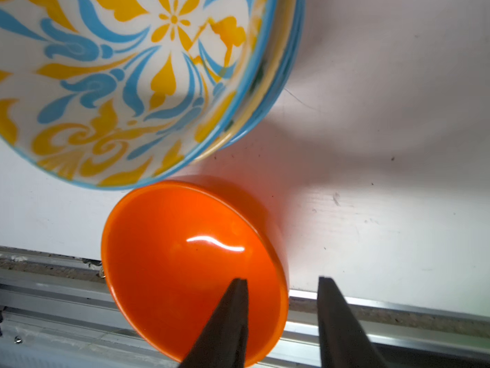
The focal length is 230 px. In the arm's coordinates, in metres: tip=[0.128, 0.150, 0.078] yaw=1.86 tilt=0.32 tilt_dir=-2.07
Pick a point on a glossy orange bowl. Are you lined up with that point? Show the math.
Glossy orange bowl: at (188, 235)
Going straight down, the gripper lands at: (289, 264)
Gap right in the picture ≈ -0.077 m
Gap up in the picture ≈ -0.016 m, ignoring height (the point only appears above the landing spot because of the viewpoint)
Picture right, in the arm's axes = (cos(yaw), sin(yaw)) = (cos(1.86), sin(1.86)) = (-0.285, 0.958)
Picture up, in the arm's axes = (-sin(yaw), cos(yaw)) = (-0.958, -0.285)
Move = gap right × picture right + gap up × picture up = -0.077 × (-0.285, 0.958) + (-0.016) × (-0.958, -0.285) = (0.037, -0.069) m
Target = tip + move = (0.128, 0.150) + (0.037, -0.069) = (0.165, 0.081) m
Distance to move = √(0.037² + (-0.069)²) = 0.078 m
Lined up (within 0.02 m)? 0.078 ≥ 0.02, so no
